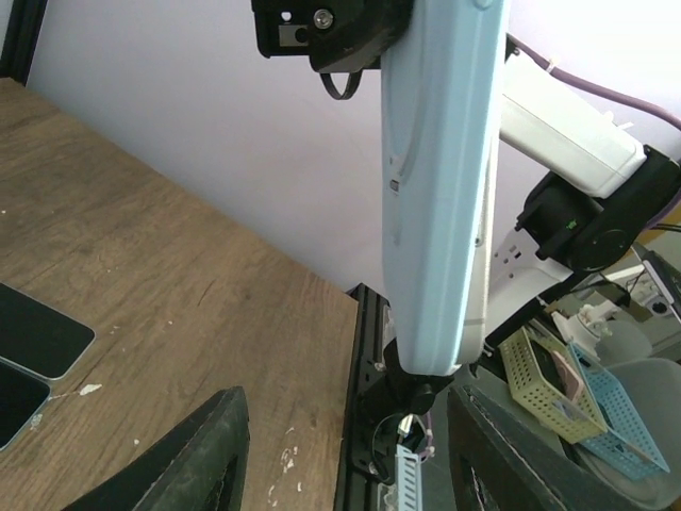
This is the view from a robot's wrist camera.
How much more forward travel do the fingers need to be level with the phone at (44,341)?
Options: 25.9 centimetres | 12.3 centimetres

25.9 centimetres

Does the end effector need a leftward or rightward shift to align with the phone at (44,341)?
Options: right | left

left

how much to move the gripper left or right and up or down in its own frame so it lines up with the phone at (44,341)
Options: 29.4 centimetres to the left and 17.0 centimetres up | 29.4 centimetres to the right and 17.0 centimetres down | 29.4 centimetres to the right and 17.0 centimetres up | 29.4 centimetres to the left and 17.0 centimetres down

29.4 centimetres to the left and 17.0 centimetres down

